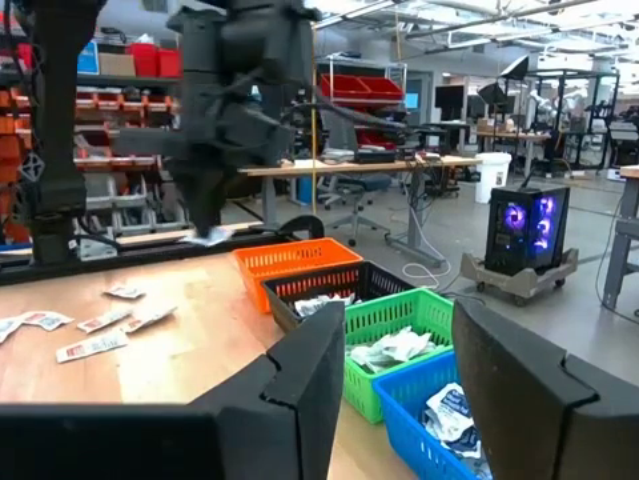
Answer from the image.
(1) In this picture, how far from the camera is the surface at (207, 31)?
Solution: 0.40 m
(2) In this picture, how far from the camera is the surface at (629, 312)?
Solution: 2.09 m
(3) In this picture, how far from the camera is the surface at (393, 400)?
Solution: 0.29 m
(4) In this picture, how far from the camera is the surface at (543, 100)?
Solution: 4.66 m
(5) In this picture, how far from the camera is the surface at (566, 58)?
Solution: 4.66 m
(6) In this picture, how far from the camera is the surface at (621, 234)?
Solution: 2.01 m
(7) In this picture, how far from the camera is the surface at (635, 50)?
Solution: 4.38 m
